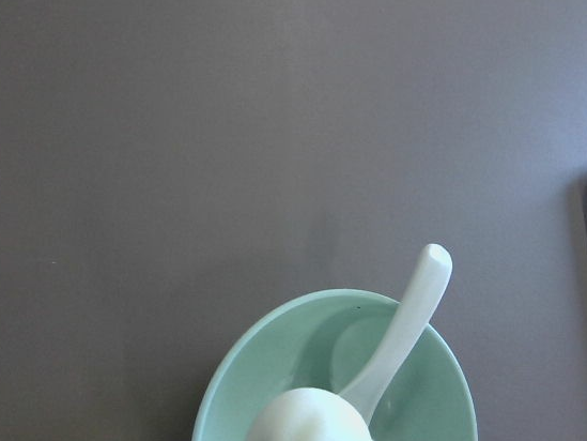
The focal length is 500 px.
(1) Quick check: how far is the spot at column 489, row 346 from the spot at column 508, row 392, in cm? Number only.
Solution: 3.1
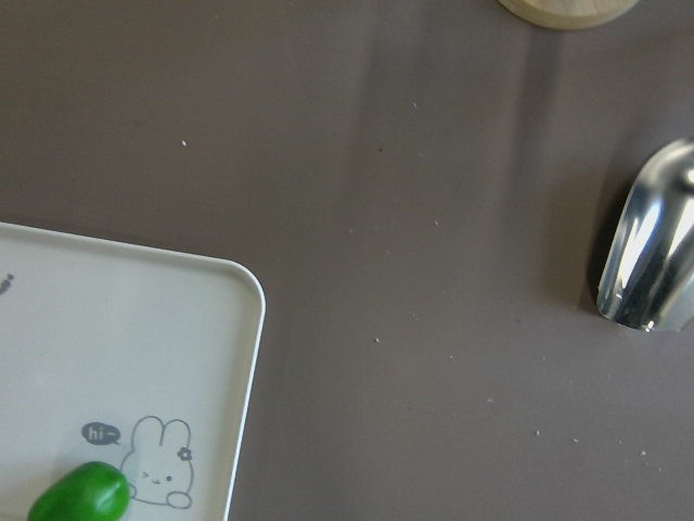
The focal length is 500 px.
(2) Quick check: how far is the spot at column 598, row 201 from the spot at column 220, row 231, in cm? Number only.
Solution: 28.8
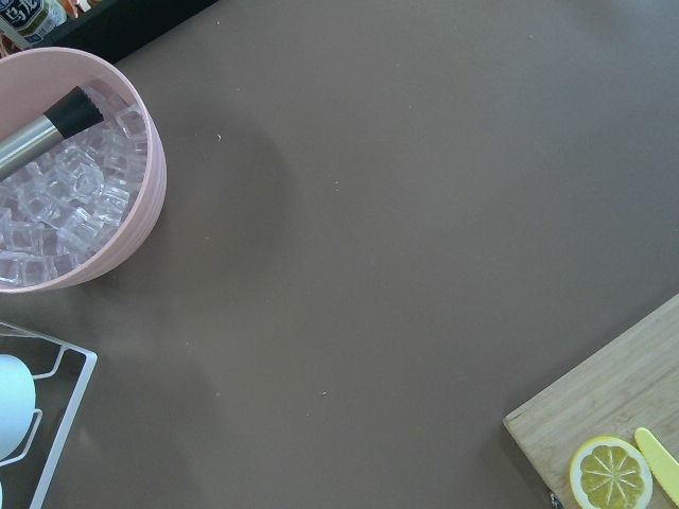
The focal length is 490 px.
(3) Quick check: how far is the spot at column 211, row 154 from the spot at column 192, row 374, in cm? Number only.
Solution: 20.3
